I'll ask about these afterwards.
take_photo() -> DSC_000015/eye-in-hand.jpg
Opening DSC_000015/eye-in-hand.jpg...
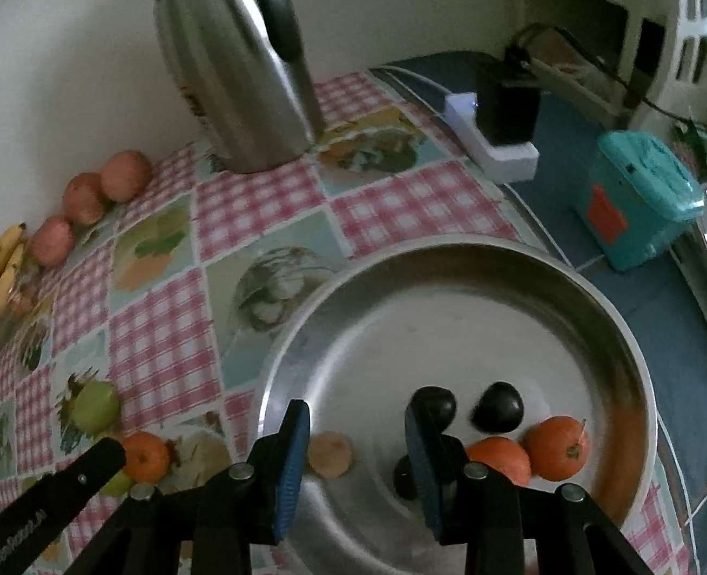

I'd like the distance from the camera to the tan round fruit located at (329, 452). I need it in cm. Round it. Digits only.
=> 16
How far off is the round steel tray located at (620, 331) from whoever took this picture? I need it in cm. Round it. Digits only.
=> 15
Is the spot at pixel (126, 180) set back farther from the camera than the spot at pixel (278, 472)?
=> yep
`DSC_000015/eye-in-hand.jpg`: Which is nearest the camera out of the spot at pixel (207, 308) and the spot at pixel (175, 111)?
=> spot at pixel (207, 308)
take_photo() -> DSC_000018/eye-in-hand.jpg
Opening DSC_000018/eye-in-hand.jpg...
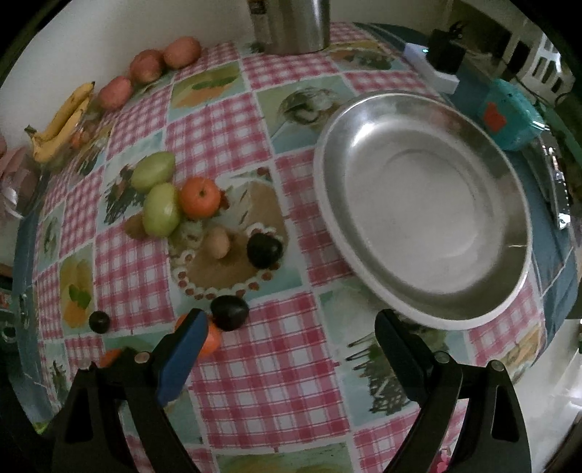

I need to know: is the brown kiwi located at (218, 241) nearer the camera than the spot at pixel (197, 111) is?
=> yep
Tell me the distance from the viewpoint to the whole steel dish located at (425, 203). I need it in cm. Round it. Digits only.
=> 18
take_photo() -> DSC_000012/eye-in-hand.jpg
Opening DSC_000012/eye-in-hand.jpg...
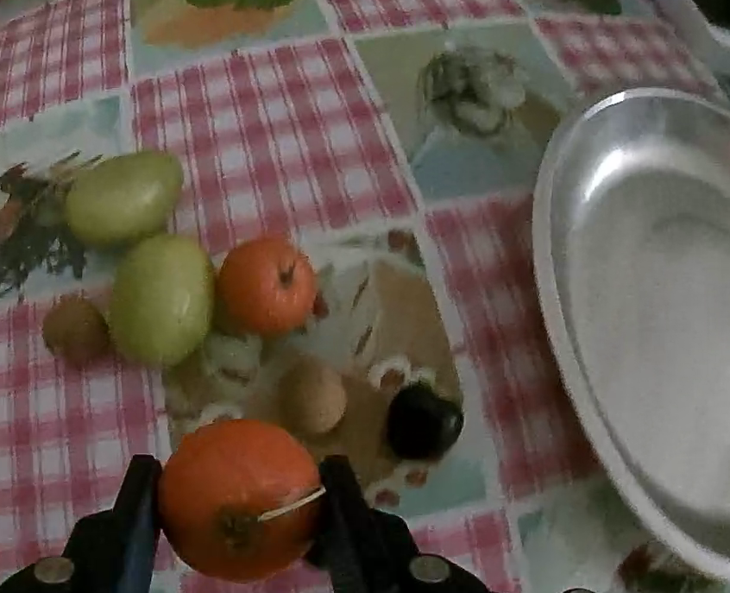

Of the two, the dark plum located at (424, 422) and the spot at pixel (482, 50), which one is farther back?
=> spot at pixel (482, 50)
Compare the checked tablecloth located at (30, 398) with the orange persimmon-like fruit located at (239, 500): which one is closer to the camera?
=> orange persimmon-like fruit
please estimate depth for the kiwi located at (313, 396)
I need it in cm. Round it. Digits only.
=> 18
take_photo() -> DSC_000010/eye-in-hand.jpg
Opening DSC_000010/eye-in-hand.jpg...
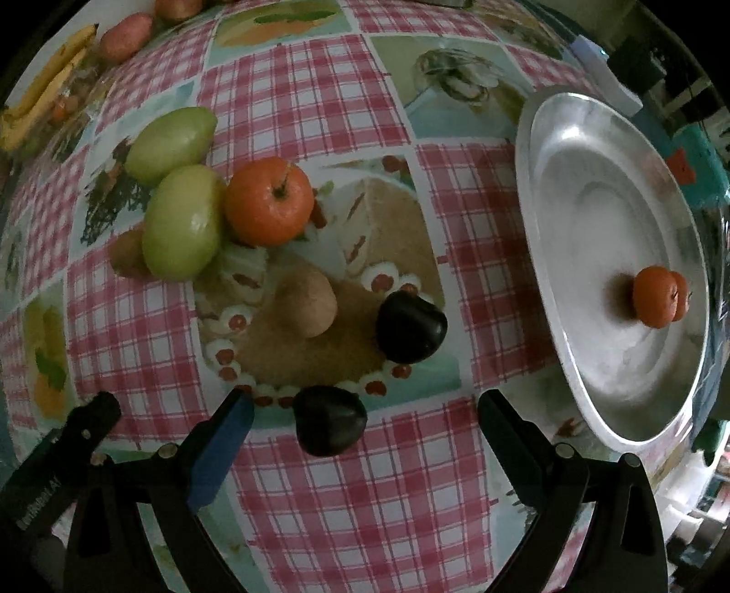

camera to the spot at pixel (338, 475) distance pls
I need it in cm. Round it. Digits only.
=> 11
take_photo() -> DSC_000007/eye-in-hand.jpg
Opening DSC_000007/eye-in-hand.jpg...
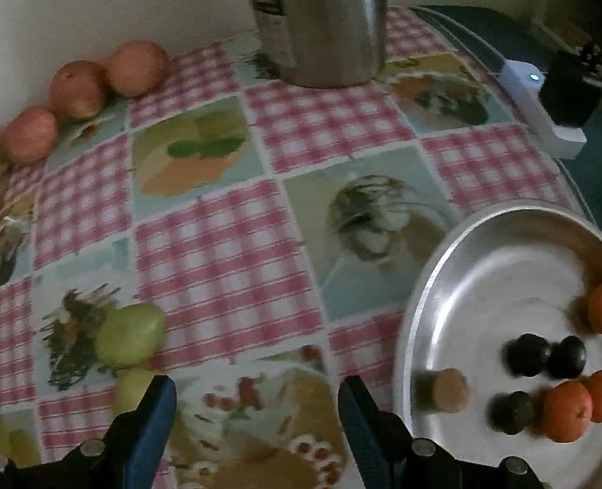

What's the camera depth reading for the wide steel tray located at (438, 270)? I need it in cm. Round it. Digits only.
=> 19
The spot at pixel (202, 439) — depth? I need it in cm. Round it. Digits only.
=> 18
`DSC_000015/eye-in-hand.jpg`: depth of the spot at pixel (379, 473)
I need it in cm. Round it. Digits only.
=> 17
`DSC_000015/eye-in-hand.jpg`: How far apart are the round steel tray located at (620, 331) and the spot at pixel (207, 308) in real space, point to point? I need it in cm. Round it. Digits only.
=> 29
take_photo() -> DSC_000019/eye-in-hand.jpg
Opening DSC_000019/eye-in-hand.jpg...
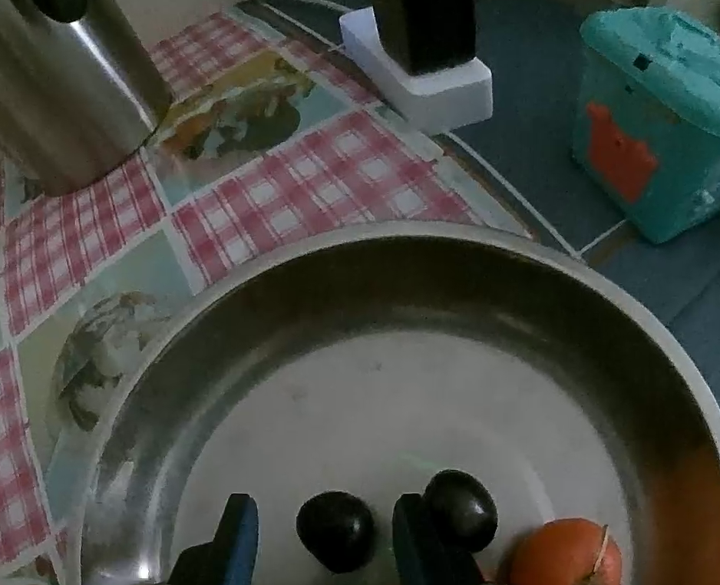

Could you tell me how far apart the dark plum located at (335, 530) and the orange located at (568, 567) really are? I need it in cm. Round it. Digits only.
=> 7
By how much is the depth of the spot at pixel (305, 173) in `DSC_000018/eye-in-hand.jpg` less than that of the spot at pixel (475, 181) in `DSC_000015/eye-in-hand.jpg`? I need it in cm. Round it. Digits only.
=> 7
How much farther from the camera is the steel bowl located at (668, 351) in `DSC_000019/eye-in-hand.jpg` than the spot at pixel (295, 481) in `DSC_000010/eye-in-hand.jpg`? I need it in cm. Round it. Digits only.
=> 2
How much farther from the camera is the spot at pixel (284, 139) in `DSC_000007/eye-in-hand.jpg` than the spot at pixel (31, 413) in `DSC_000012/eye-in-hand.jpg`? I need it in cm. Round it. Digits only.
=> 9
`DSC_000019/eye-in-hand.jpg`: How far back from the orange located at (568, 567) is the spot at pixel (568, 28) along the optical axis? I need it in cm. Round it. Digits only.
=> 19
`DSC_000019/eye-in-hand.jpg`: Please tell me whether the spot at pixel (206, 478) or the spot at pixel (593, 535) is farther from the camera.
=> spot at pixel (206, 478)
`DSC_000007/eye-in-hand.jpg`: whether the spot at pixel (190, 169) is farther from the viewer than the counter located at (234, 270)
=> yep
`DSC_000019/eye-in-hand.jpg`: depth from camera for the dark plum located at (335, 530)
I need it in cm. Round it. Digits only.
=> 13
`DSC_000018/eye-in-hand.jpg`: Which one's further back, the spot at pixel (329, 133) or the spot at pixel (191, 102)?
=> spot at pixel (191, 102)
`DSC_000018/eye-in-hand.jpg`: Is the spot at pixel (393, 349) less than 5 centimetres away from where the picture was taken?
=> nope
